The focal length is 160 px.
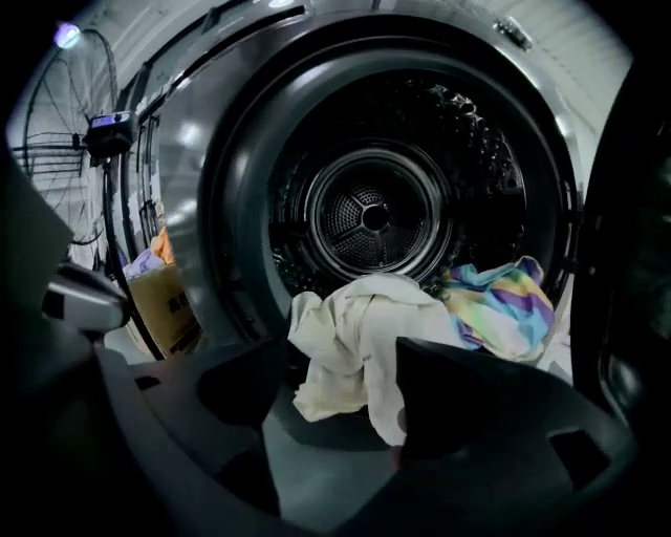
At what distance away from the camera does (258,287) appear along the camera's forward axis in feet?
0.445

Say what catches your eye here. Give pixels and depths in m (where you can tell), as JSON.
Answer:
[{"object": "cardboard box", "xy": [167, 304]}, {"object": "drum", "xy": [363, 214], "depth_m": 0.544}, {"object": "striped cloth", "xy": [503, 304]}, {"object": "cream cloth", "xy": [355, 336]}]

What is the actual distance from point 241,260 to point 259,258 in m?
0.016

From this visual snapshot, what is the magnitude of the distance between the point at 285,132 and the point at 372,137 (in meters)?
0.462

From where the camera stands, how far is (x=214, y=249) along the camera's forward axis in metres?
0.125

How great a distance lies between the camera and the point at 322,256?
0.558 m

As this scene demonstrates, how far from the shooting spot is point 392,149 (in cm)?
45.4

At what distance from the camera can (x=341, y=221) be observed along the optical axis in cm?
54.9

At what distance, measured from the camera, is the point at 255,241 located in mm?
126

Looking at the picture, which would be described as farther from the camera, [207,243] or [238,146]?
[207,243]

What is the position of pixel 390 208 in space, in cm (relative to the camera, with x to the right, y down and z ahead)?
(18.2, -18.9, 53.6)

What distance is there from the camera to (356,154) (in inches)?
18.29

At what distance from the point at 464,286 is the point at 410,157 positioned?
467mm

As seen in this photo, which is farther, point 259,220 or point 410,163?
point 410,163

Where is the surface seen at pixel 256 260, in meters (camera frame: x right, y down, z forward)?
(-0.073, -0.001, 0.130)

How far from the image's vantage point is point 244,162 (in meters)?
0.099

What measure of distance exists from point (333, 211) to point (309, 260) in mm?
191

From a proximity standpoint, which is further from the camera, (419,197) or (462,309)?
(419,197)
